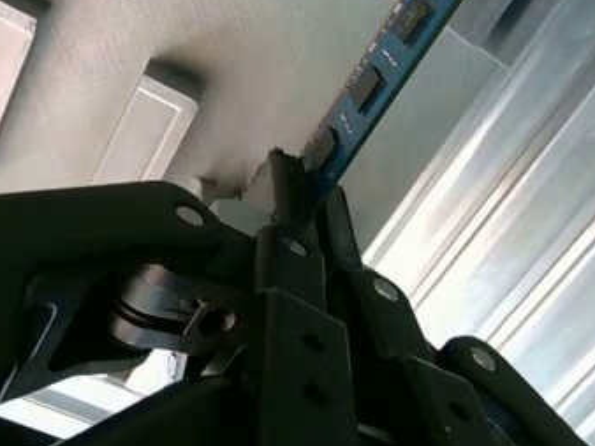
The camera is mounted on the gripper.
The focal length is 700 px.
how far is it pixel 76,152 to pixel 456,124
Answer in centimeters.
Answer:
11.6 cm
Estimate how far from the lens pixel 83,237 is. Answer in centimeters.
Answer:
10.0 cm
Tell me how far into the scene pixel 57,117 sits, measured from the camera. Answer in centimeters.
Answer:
20.4 cm
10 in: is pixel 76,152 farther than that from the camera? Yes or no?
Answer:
no
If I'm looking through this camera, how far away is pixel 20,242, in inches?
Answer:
3.6 in
